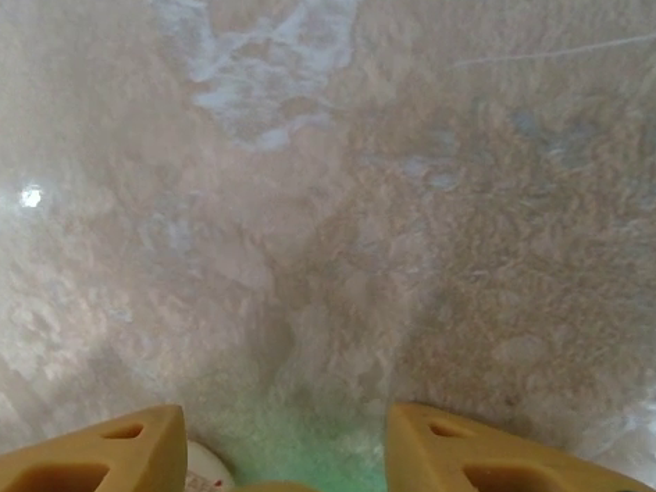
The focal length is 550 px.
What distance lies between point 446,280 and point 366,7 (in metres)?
0.036

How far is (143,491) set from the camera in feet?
0.224

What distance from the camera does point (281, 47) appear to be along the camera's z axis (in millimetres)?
68

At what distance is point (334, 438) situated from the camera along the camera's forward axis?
10.3cm

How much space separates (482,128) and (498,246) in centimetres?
1.6

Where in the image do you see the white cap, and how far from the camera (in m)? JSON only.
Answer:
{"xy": [206, 470], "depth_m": 0.116}

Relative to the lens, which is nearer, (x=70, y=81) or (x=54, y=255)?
(x=70, y=81)

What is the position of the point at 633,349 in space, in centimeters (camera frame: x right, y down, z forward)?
(3.7, 1.3, 7.0)

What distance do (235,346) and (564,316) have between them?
56mm

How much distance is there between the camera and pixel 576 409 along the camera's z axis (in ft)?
0.256

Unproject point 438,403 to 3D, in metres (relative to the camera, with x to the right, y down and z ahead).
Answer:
(0.017, 0.025, 0.088)

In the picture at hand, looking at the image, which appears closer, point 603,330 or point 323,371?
point 603,330

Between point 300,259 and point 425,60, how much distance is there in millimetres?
35

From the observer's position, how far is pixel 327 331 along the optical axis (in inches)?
3.51

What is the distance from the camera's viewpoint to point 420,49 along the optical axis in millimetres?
62

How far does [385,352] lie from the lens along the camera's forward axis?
0.087 metres

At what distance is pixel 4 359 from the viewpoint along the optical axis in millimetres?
143

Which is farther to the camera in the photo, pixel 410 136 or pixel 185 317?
pixel 185 317
